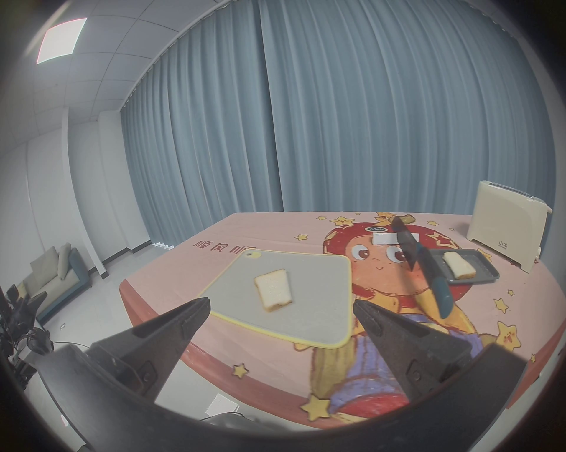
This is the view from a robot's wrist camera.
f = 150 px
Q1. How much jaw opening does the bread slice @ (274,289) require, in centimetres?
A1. roughly 5.1 cm

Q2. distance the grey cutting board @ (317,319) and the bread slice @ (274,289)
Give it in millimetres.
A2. roughly 86 mm

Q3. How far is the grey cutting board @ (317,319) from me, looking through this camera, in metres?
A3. roughly 0.186 m

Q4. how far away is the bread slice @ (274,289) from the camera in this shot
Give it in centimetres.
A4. roughly 24.2 cm

